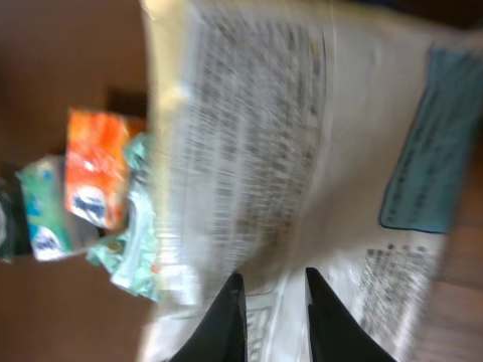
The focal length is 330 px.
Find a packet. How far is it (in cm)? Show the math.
Location: (61, 232)
Edges: (29, 164), (71, 254)
Size in the image = √((71 - 29)² + (254 - 164)²) = 99 px
Actual size ≈ 7.6 cm
Distance from the camera = focal length × actual size / size in the image = 330 × 7.6 / 99 = 25.3 cm
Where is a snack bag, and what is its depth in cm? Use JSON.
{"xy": [102, 131], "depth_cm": 20.2}
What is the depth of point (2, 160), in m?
0.32
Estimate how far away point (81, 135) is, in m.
0.21
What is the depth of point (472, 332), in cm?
14.2
